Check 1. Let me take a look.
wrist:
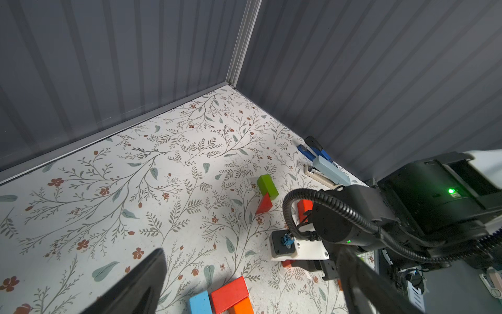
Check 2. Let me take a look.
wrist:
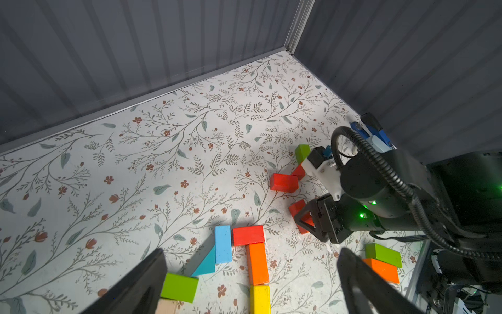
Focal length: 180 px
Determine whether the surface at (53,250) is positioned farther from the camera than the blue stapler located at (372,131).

No.

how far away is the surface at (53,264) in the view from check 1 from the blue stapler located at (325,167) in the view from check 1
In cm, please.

60.5

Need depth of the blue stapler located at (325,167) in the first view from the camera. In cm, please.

54.6

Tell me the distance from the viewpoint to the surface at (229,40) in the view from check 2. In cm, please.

55.3

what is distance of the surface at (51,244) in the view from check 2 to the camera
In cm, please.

28.2

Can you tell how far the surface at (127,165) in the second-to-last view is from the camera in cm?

38.0

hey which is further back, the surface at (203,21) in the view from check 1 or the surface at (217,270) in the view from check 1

surface at (203,21) in the view from check 1

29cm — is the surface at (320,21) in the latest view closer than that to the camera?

No.

